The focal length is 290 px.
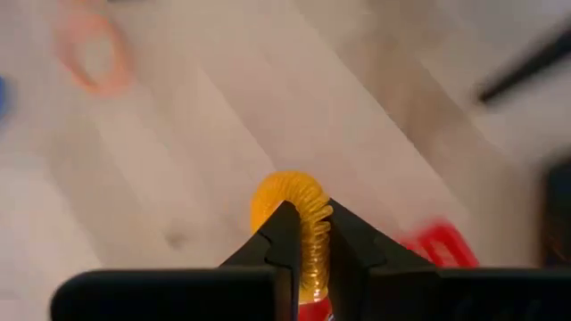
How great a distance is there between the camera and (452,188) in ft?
0.69

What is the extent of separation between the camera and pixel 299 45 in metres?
0.23

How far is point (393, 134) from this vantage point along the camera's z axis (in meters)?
0.22

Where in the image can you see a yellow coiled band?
(299, 205)

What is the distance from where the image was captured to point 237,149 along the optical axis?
21.9cm

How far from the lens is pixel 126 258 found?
208mm

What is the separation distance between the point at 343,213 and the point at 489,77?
214 mm

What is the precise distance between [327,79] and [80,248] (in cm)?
22.3

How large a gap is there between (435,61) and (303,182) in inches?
7.54

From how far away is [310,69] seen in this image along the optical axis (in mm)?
229

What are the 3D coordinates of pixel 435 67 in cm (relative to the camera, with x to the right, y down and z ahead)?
(11.9, -7.3, 22.7)

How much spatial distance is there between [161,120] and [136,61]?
55 millimetres

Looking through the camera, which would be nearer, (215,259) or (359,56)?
(215,259)

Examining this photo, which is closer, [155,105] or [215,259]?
[215,259]

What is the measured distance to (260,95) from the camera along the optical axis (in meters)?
0.23

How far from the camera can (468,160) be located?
214 millimetres

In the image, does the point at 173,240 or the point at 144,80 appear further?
the point at 144,80

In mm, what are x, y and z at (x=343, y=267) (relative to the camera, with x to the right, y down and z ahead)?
(15, 28, 75)
